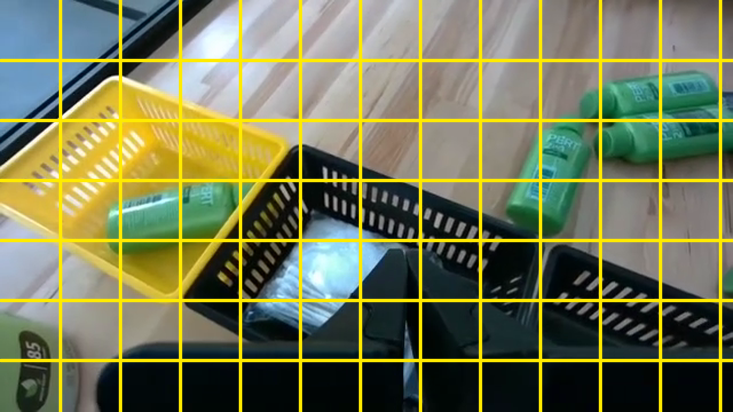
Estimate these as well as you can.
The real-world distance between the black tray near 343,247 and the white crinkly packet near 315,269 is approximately 2.1cm.
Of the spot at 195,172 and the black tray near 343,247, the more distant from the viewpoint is the spot at 195,172.
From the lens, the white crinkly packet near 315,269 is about 20.5cm away.
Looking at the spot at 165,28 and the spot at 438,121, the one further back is the spot at 165,28.
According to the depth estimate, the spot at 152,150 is 29.0cm from the camera.
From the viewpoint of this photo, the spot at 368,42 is 36.1cm away.
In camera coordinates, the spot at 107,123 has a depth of 26.2cm.
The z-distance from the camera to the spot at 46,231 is 19.6cm.
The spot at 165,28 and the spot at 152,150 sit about 15.9cm from each other.
